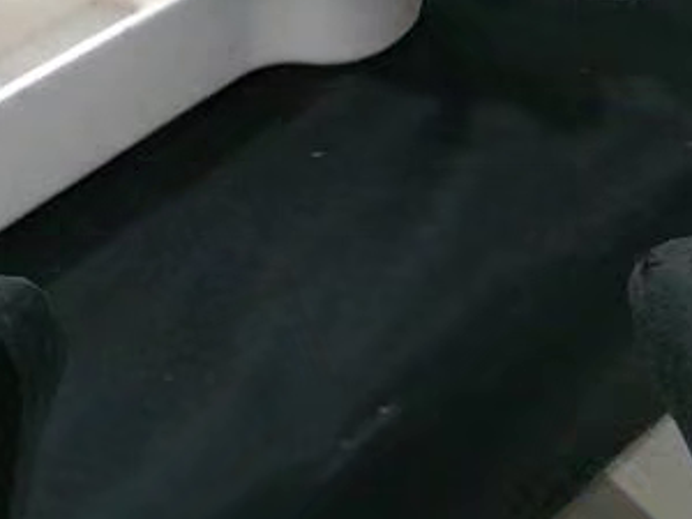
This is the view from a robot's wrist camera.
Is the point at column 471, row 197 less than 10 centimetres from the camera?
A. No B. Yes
A. No
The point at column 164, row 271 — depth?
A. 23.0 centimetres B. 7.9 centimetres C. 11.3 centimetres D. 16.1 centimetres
A. 23.0 centimetres
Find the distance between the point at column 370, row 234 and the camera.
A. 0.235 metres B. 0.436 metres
A. 0.235 metres
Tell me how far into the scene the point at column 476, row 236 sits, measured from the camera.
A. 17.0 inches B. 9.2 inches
B. 9.2 inches
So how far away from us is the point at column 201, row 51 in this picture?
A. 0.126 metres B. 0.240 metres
B. 0.240 metres
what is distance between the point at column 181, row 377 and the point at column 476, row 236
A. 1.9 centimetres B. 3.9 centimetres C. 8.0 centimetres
C. 8.0 centimetres
